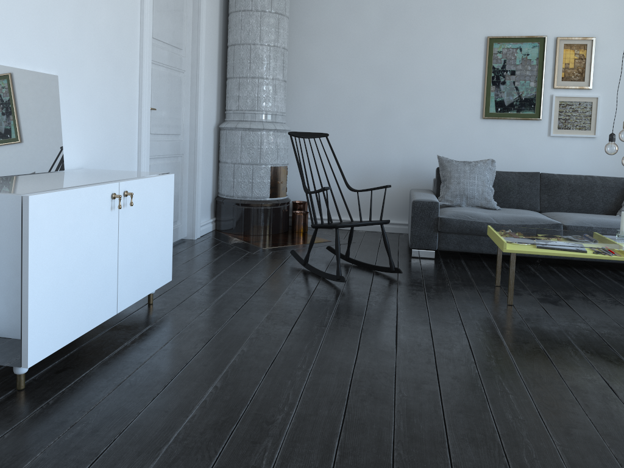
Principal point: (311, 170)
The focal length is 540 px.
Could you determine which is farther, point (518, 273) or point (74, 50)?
point (518, 273)

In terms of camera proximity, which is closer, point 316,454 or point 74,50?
point 316,454

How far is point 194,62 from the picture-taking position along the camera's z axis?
4.74 metres

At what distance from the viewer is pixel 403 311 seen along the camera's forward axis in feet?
9.99

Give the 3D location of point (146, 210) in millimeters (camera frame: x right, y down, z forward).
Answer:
(-838, 205, 2716)

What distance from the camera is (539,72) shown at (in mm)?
5271

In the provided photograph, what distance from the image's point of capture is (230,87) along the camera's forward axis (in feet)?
17.2

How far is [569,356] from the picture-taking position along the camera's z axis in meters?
2.49

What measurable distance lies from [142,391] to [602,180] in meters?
4.44

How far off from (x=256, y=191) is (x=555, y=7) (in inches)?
134

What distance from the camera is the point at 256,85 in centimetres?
513

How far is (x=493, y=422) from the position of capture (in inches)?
73.9

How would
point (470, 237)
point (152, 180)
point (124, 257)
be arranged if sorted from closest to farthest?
point (124, 257) < point (152, 180) < point (470, 237)

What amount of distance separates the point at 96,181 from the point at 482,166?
411 centimetres

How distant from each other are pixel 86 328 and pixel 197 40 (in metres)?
3.07

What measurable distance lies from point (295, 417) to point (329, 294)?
1.48 m

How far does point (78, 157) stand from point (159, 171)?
1181 mm

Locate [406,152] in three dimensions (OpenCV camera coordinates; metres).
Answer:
(0.97, -0.18, 5.54)

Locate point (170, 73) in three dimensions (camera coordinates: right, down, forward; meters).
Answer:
(-1.15, -0.78, 4.35)

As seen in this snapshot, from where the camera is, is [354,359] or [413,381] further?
[354,359]

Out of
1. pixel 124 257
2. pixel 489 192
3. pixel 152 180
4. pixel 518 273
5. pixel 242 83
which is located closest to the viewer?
pixel 124 257

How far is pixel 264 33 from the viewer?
5.11 metres

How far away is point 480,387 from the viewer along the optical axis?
214 centimetres
